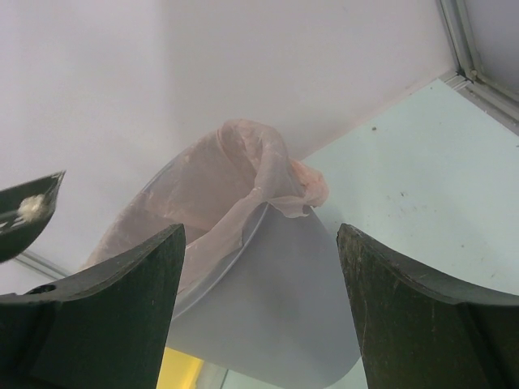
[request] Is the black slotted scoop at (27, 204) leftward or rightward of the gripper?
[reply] left
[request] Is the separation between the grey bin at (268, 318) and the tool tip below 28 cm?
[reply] yes
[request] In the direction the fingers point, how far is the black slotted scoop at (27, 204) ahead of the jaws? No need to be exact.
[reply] 3 in
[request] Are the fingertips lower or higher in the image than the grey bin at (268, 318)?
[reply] higher
